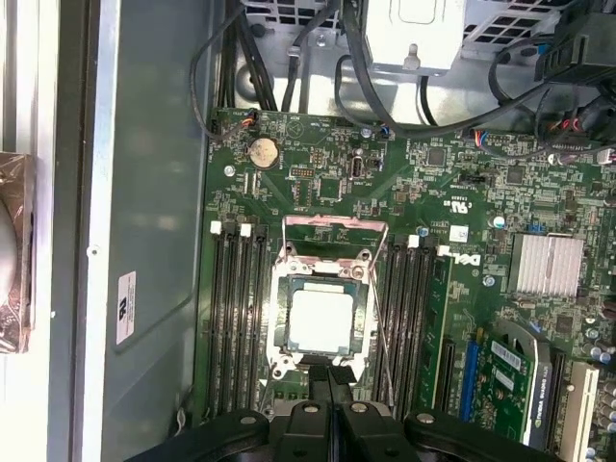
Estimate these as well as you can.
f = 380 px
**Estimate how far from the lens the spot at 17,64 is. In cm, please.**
28.7

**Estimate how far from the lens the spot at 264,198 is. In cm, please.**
27.6

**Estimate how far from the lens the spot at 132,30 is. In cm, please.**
15.0

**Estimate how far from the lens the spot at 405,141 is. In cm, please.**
27.3

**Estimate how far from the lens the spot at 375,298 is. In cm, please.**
27.7

